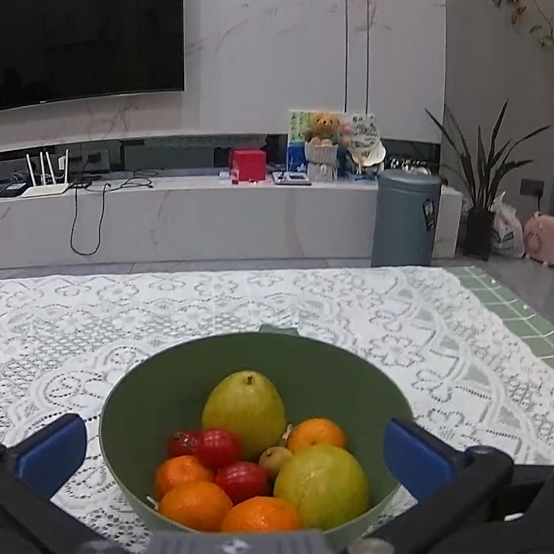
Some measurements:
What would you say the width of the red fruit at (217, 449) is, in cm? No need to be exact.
3
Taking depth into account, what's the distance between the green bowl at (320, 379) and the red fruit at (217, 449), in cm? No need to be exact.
10
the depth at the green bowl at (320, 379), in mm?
352
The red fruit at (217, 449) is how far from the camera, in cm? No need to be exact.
29
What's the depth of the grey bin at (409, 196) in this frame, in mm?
1571
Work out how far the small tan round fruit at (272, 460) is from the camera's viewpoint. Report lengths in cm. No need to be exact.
30
